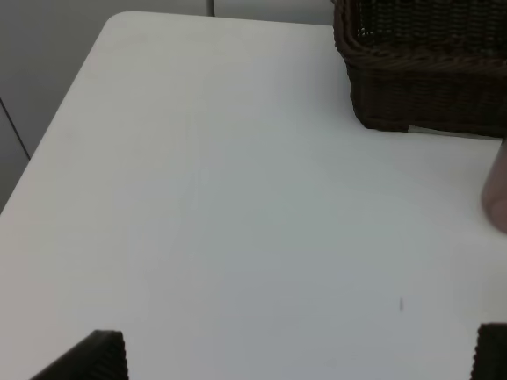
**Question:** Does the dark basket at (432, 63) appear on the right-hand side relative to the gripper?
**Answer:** Yes.

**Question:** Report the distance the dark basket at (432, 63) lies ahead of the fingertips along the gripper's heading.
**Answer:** About 35.9 cm.

